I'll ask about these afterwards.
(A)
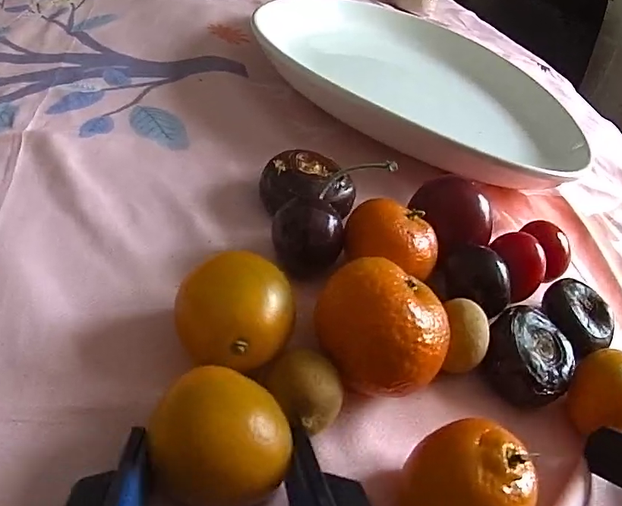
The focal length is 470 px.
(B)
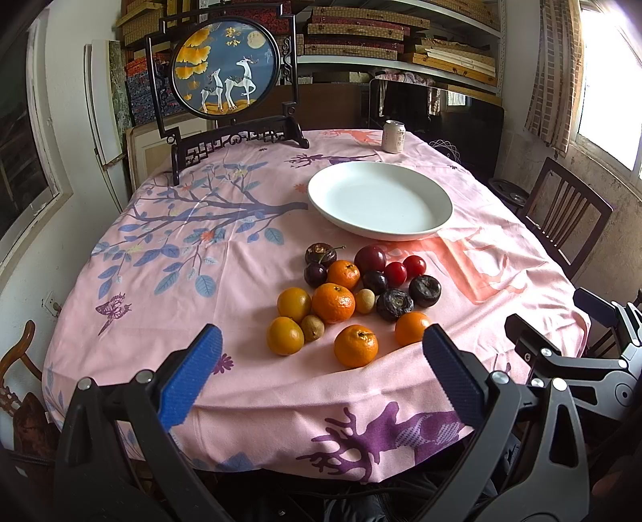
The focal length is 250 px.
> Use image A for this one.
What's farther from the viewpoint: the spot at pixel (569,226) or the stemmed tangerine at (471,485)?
the spot at pixel (569,226)
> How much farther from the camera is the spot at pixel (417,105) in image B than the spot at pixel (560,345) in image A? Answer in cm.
96.8 centimeters
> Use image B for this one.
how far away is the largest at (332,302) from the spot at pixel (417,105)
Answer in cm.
136.8 centimeters
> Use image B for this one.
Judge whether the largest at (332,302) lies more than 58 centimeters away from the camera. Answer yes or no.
no
